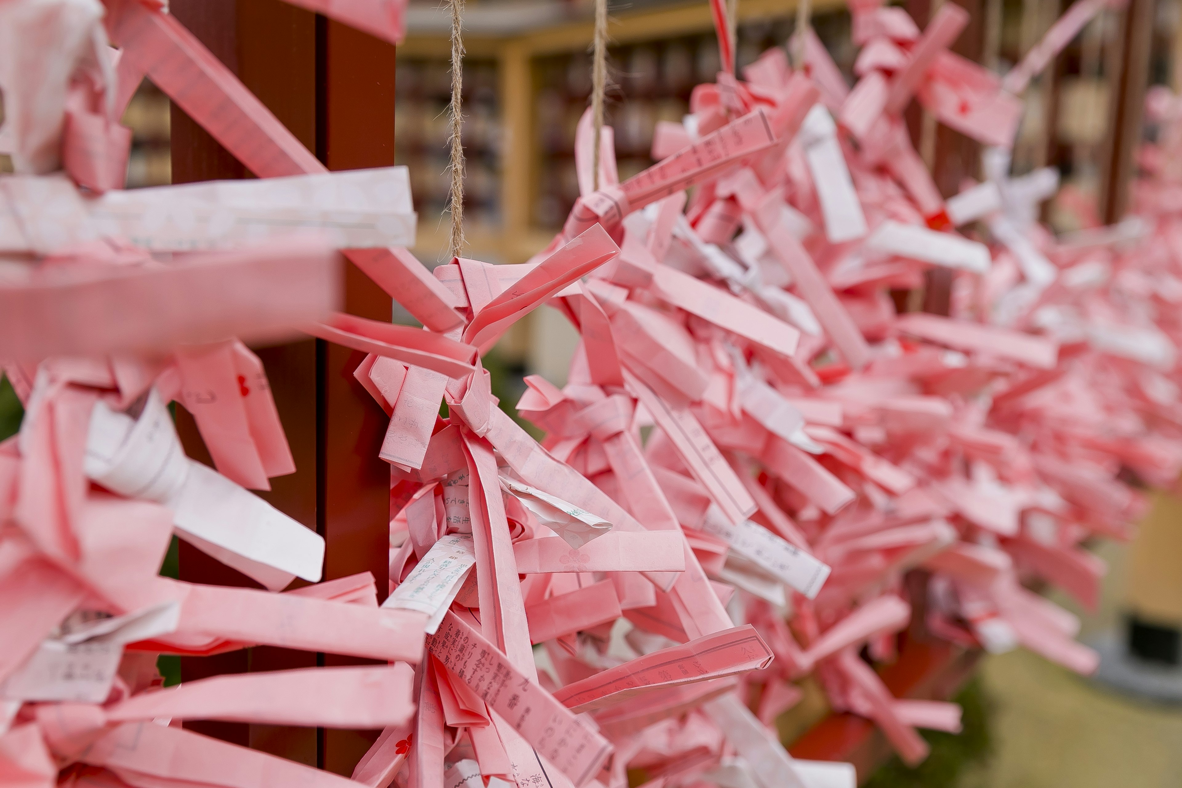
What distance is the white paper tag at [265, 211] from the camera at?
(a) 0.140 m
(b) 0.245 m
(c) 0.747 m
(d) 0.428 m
(b)
